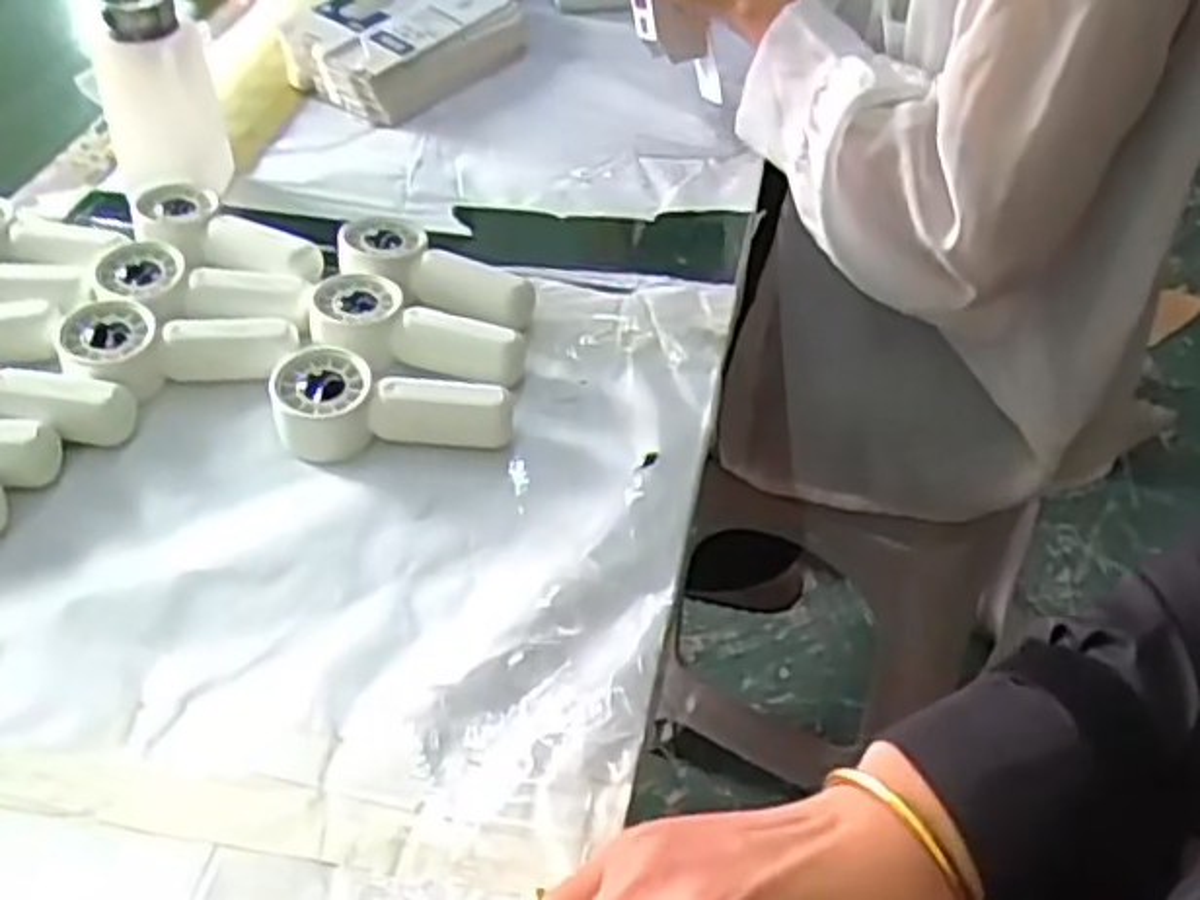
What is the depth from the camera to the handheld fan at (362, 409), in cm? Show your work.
Edges: (270, 404), (511, 404)
True size across the view ~ 11.5 cm
Size in pixels = 511 - 270 = 241 px
Focal length ~ 1140 px
Depth = focal length * true size / size in pixels = 1140 * 11.5 / 241 = 54.4 cm
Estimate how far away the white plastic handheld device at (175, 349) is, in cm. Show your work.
Edges: (53, 336), (276, 364)
True size across the view ~ 11.2 cm
Size in pixels = sqrt((276 - 53)**2 + (364 - 336)**2) = 225 px
Depth = focal length * true size / size in pixels = 1140 * 11.2 / 225 = 56.7 cm
